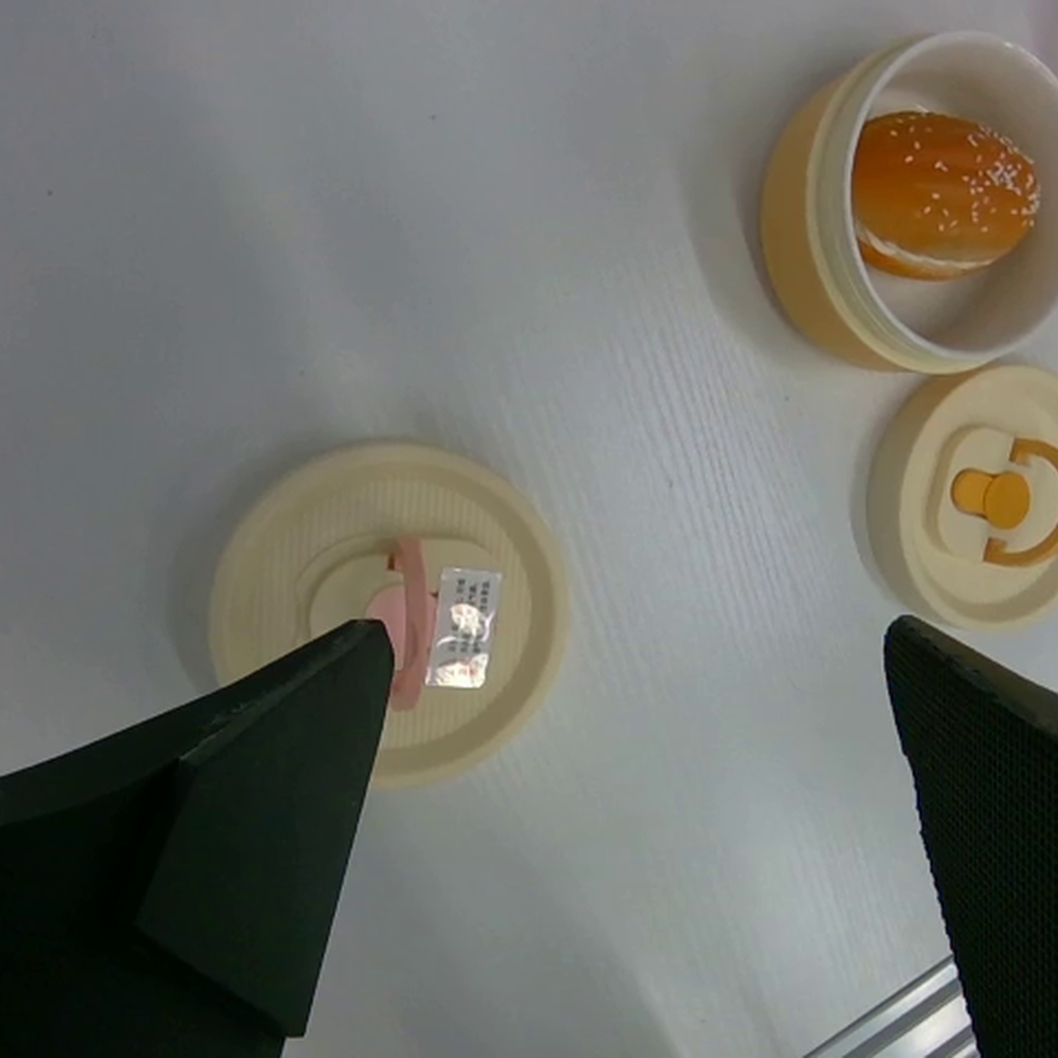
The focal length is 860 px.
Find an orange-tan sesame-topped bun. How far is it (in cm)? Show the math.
Location: (944, 188)
Edges: (945, 115), (945, 278)
Size in the image = 278 - 115 = 163 px
Actual size ≈ 5.4 cm
Depth = focal length · actual size / size in the image = 860 · 5.4 / 163 = 28.5 cm
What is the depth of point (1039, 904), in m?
0.091
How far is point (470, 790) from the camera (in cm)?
30.9
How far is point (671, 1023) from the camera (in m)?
0.354
